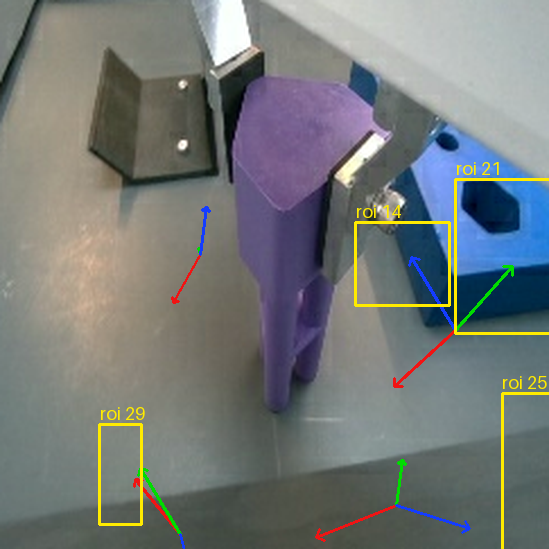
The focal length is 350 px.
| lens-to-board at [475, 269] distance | 22cm. |
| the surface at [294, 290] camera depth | 15cm. |
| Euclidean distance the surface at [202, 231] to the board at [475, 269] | 21cm. |
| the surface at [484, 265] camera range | 23cm. |
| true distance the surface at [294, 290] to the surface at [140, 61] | 37cm. |
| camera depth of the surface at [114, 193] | 32cm. |
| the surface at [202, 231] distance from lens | 30cm. |
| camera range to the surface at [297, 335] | 20cm. |
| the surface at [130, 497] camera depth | 21cm. |
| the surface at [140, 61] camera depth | 41cm. |
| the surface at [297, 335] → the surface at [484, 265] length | 13cm. |
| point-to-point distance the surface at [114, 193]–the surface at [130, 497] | 20cm. |
